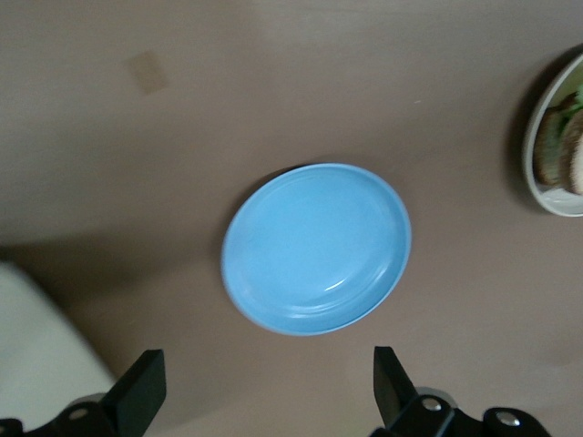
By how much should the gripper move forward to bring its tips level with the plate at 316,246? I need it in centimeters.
~21.7 cm.
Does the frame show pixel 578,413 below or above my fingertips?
Below.
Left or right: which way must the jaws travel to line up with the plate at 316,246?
Right.
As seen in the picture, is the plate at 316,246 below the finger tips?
No.
